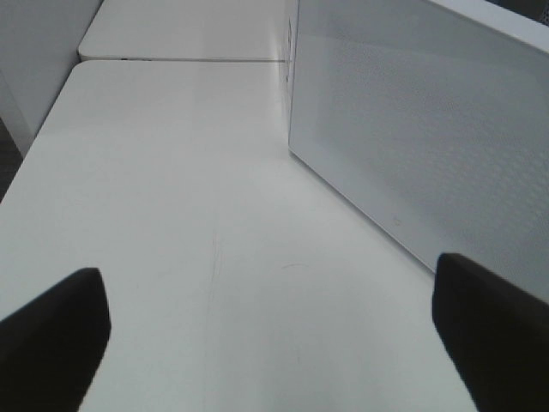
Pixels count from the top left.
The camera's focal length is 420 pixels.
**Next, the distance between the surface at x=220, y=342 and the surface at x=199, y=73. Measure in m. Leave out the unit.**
0.463

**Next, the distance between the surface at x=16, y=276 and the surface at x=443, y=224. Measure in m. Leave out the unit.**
0.421

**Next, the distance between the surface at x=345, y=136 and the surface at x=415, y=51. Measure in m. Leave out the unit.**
0.134

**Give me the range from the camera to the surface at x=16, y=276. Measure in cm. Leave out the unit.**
43.1

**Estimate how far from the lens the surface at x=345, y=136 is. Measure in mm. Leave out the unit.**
456

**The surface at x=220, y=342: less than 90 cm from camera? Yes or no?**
yes

